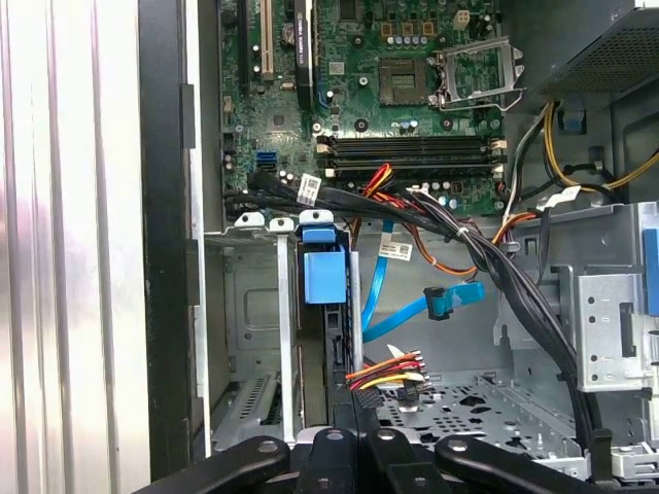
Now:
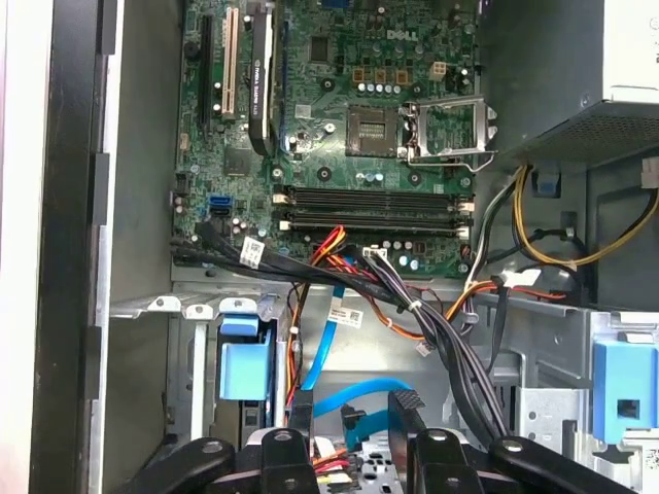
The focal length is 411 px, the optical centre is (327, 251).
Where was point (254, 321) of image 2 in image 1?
[331, 230]
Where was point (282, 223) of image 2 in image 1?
[328, 171]
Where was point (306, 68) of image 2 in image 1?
[336, 27]
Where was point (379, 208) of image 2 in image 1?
[415, 153]
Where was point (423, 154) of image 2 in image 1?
[453, 99]
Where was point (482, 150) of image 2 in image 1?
[510, 89]
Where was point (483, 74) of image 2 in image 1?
[503, 21]
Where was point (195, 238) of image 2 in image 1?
[245, 191]
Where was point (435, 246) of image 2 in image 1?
[470, 186]
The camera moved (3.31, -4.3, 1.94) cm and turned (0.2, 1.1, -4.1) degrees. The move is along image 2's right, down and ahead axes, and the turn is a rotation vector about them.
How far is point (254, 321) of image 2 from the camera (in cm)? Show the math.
In image 1: (331, 230)
Lens distortion: small
Without the rotation = (331, 230) rotated by (-0.2, -1.1, 4.1) degrees = (325, 231)
Disparity in y = 231 − 321 = -90 px
Pixels from centre = 231 − 251 = -20 px
Depth = (focal length × move down − pixels from centre × move ahead) ÷ disparity = (411 × (-4.3) − (-20) × 1.94) ÷ (-90) = (-1767.3 − (-38.8)) ÷ (-90) = -1728.5 ÷ (-90) = 19.2 cm
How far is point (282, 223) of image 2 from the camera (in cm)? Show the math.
In image 1: (328, 171)
Lens distortion: small
Without the rotation = (328, 171) rotated by (-0.2, -1.1, 4.1) degrees = (326, 172)
Disparity in y = 172 − 223 = -51 px
Pixels from centre = 172 − 251 = -79 px
Depth = (focal length × move down − pixels from centre × move ahead) ÷ disparity = (411 × (-4.3) − (-79) × 1.94) ÷ (-51) = (-1767.3 − (-153.26)) ÷ (-51) = -1614.04 ÷ (-51) = 31.6 cm
